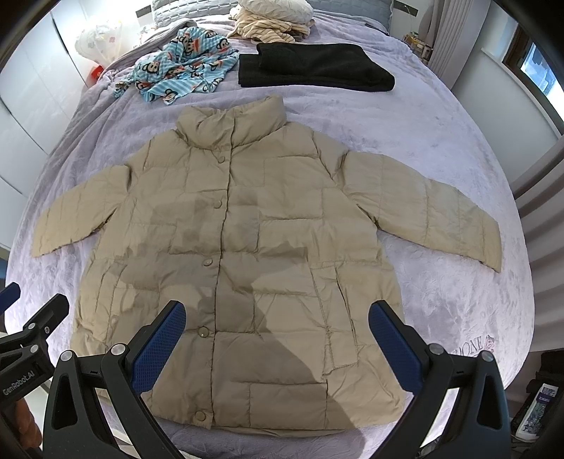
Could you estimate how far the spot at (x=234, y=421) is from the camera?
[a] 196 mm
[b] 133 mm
a
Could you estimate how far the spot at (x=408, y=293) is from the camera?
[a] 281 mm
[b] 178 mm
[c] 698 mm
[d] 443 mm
a
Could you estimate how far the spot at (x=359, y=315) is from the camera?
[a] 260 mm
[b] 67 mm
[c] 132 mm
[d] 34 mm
a
